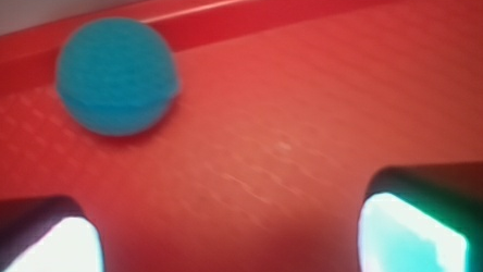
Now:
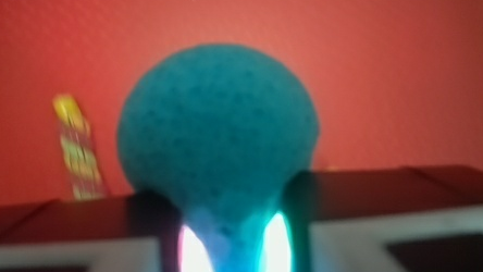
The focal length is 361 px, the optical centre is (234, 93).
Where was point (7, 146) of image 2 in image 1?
out of view
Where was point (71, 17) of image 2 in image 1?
[77, 189]
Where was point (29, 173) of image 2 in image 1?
out of view
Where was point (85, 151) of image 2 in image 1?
out of view
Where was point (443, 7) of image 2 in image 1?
out of view
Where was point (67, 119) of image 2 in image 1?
out of view
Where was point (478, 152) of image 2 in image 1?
out of view
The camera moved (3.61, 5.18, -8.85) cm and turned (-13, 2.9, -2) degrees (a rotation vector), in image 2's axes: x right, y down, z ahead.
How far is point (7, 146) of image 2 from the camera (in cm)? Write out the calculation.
In image 1: out of view, so can't triangulate
Estimated depth ≈ 21.7 cm
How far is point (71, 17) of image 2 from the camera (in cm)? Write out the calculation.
In image 1: (77, 189)
Lens distortion: small
Corrected for the turn = (77, 189) rotated by (13, -2.9, 2) degrees = (58, 100)
Shift in y = 100 - 17 = 83 px
Pixels from centre = 100 - 93 = 7 px
Depth = (focal length * move down - pixels from centre * move ahead) / shift = (361 * 5.18 - 7 * (-8.85)) / 83 = (1869.98 - (-61.95)) / 83 = 1931.93 / 83 = 23.3 cm
